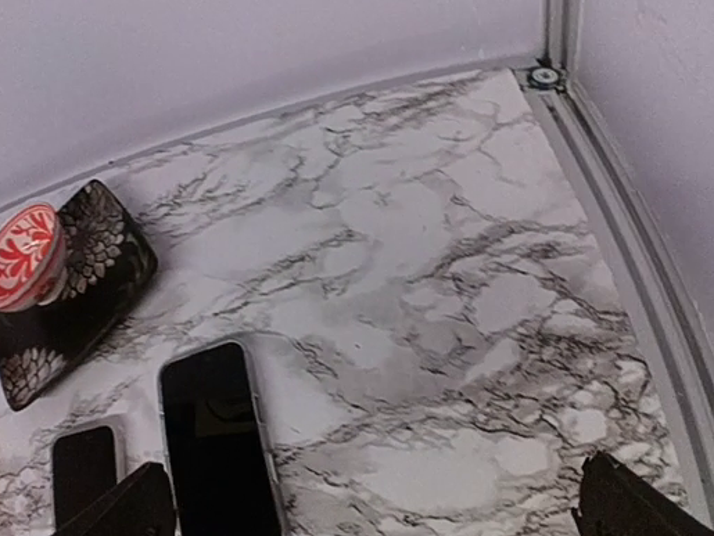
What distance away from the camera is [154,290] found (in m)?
0.386

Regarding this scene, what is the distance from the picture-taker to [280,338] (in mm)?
333

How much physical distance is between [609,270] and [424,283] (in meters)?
0.132

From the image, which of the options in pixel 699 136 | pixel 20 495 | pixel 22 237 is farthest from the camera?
pixel 22 237

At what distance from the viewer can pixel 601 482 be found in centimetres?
8.5

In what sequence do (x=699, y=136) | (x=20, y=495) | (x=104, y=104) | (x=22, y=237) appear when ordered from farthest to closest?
(x=104, y=104) → (x=22, y=237) → (x=20, y=495) → (x=699, y=136)

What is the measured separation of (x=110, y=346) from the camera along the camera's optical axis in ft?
1.196

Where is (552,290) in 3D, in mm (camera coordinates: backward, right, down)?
(-303, 131, 15)

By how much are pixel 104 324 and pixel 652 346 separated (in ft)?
1.344

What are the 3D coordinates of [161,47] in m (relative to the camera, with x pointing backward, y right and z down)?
(-0.426, -0.202, -0.223)

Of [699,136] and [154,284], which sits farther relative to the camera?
[154,284]

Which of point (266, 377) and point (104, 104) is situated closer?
point (266, 377)

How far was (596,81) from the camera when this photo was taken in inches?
16.05

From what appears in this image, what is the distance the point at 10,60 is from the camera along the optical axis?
0.398 m

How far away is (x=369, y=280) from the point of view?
0.342 metres

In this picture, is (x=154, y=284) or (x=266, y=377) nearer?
(x=266, y=377)

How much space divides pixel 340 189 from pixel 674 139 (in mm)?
275

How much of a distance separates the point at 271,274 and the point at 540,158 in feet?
0.776

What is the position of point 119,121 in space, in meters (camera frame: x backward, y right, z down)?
(-0.491, -0.277, -0.168)

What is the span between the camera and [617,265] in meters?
0.309

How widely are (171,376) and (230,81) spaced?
0.313 meters

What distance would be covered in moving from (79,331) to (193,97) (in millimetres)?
275

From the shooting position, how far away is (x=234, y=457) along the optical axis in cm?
28.2
